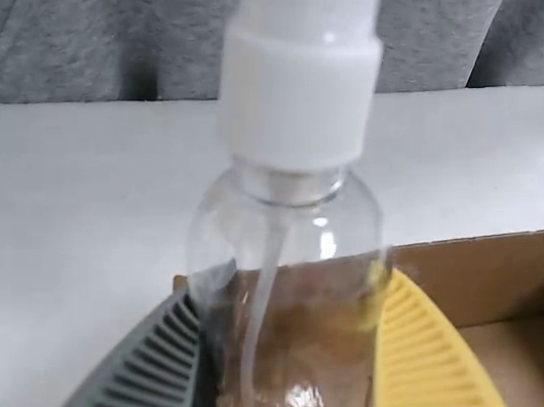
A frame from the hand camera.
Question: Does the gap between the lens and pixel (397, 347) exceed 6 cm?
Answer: yes

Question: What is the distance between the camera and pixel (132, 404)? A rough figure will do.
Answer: 8 cm

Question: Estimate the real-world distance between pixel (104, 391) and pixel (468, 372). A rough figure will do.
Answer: 7 cm

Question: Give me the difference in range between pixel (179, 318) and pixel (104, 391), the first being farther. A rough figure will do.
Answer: 2 cm

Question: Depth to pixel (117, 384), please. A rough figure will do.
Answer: 8 cm

